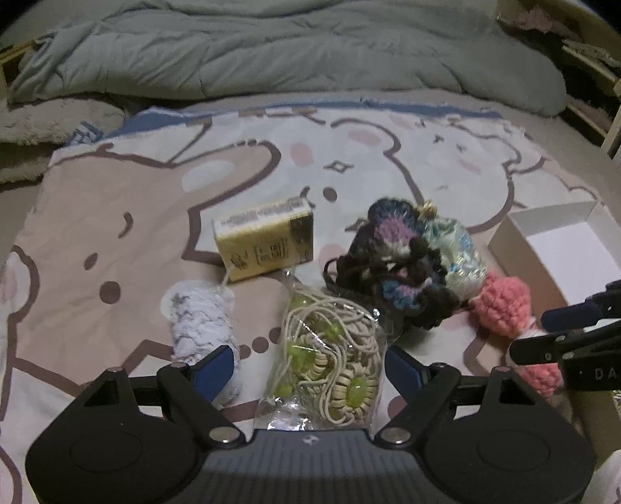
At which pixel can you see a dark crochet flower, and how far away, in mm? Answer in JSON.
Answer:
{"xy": [396, 267], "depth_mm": 172}

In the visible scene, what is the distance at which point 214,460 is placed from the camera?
2.01 inches

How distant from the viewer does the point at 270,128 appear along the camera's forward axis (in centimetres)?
35.5

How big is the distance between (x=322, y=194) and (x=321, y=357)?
187 millimetres

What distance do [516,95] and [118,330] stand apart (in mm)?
1168

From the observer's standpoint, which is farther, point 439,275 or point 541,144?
point 541,144

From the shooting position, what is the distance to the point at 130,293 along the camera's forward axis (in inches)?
8.64

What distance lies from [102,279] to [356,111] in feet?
1.43

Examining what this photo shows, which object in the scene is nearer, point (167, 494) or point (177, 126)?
point (167, 494)

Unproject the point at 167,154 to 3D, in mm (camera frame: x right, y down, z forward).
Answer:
(-191, -173, 327)

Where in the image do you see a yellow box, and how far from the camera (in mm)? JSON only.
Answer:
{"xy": [263, 242], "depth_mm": 209}

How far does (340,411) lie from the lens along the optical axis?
0.15 meters

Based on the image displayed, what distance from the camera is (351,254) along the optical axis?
18.4cm

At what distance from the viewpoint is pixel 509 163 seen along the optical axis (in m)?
0.39

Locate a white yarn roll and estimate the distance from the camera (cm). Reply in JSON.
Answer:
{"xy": [202, 322], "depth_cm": 16.9}

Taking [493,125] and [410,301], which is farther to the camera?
[493,125]

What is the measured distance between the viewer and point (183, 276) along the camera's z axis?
232mm

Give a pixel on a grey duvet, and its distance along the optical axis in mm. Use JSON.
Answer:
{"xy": [291, 46], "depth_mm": 465}

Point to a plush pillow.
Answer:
[46, 119]

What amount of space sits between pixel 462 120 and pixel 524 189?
20.9 cm

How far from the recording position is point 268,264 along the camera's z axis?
0.744 feet

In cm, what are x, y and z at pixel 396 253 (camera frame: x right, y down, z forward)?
(5.4, -1.9, 17.4)
